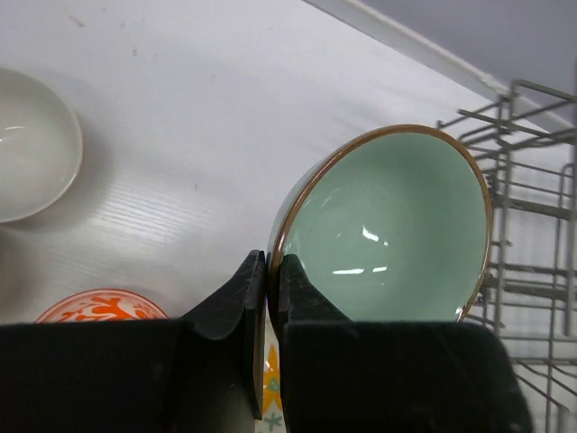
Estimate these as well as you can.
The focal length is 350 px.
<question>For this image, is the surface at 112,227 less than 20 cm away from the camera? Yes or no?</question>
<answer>No</answer>
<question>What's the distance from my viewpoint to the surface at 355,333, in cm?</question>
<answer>3.4</answer>
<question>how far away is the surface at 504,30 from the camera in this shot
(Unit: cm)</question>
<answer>39.3</answer>
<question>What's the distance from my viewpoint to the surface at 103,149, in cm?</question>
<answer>32.7</answer>
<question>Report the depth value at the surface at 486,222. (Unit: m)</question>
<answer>0.175</answer>
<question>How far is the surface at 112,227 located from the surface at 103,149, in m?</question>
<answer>0.074</answer>
